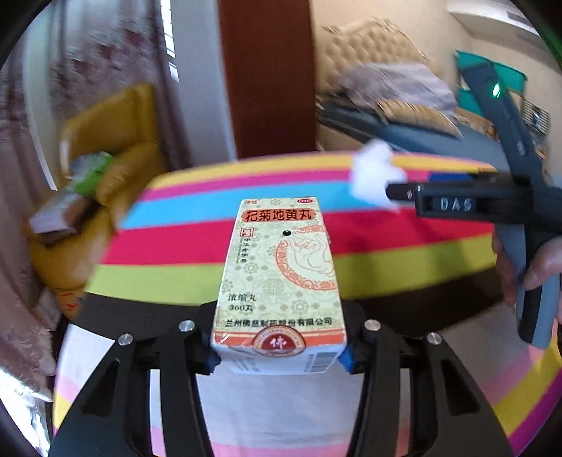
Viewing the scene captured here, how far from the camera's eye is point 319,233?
114mm

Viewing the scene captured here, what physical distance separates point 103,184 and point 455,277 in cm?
102.4

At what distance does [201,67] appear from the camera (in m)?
0.932

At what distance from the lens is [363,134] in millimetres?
1198

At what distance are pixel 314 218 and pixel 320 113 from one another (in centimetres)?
177.0

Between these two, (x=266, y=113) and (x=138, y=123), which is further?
(x=138, y=123)

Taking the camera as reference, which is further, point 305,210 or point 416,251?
point 416,251

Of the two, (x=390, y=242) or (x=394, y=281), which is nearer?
(x=394, y=281)

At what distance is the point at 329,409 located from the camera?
0.093 m

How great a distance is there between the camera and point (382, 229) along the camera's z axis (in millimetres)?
205

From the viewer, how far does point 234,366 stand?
86mm

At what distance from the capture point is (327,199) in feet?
0.820

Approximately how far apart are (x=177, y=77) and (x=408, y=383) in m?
1.484

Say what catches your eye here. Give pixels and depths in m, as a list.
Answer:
- foam (374, 175): 0.207 m
- striped table (176, 245): 0.213 m

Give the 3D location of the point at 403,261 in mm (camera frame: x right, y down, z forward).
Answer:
(110, 28, 170)

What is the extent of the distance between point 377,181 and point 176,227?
232mm

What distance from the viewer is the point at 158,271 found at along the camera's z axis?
18.7cm

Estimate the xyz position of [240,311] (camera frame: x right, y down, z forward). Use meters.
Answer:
(-0.016, 0.032, 0.082)
